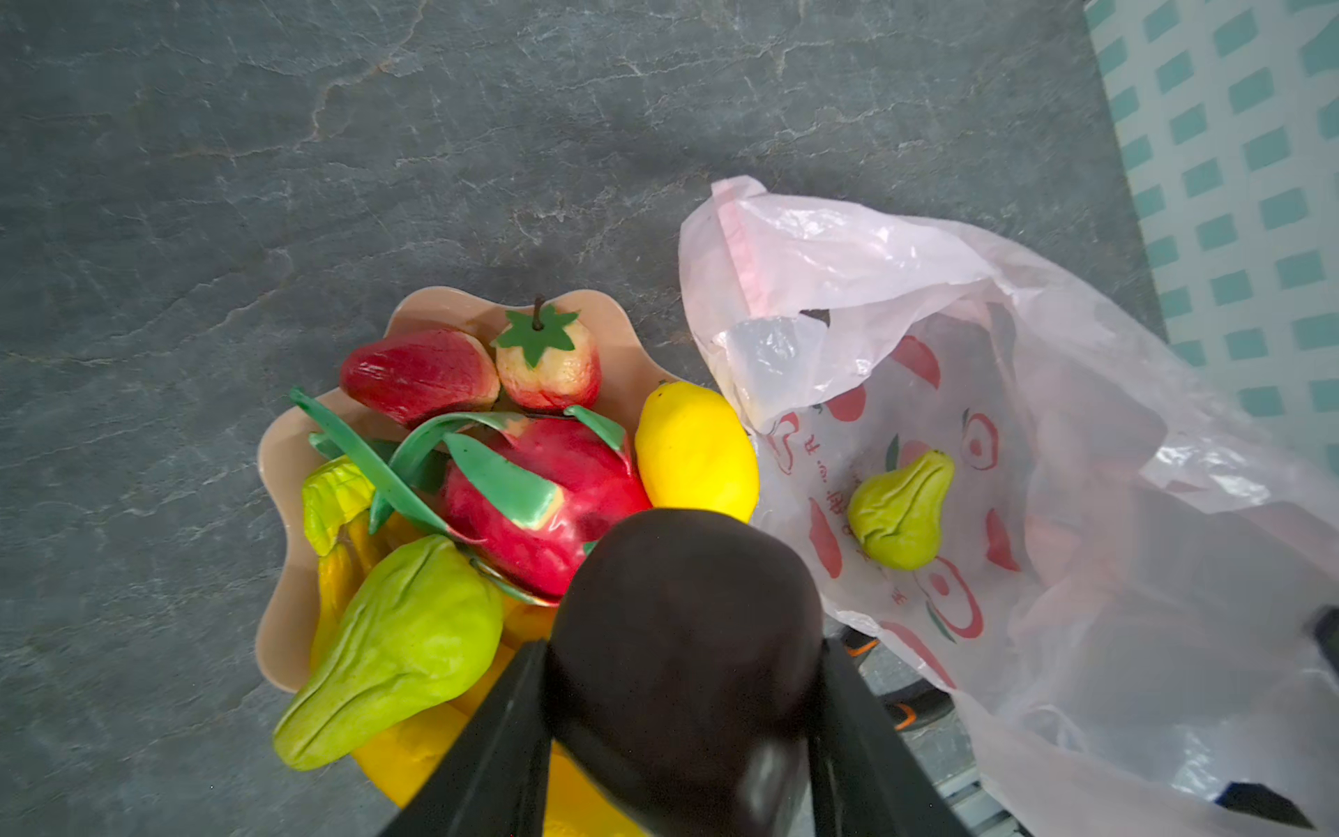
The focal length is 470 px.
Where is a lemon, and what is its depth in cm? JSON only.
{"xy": [694, 451], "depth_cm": 24.1}
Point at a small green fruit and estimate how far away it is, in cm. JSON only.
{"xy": [895, 510], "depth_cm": 34.8}
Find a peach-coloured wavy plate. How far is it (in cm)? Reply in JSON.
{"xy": [434, 306], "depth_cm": 25.6}
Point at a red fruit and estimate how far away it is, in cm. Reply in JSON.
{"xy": [415, 376], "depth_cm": 22.4}
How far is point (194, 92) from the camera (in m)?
0.291
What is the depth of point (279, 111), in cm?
30.4
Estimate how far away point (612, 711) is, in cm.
7.8
